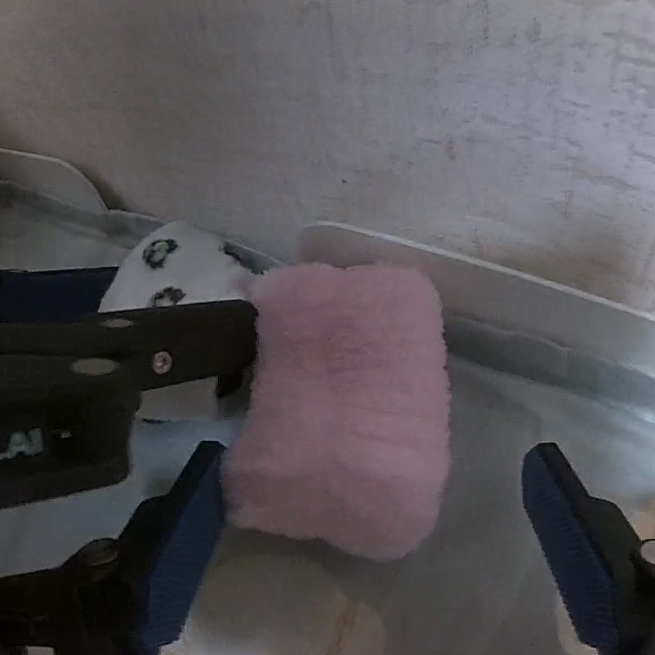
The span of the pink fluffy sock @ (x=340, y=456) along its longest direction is 2.6 inches.
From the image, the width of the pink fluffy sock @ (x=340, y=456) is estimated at 1.8 inches.
